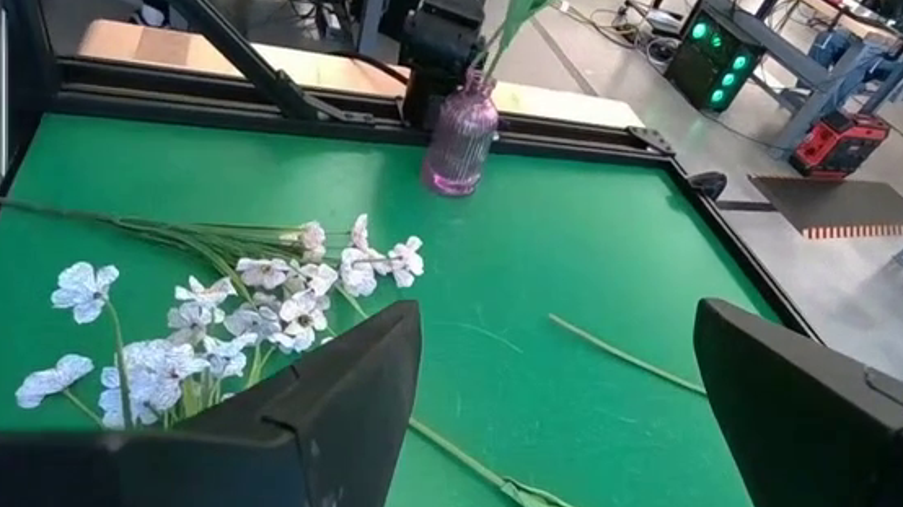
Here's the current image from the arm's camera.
Distance between end-effector fingertips and the white blossom seen at 80,295? Report lengths in centimetres. Answer in a sentence. -> I estimate 31.6 cm.
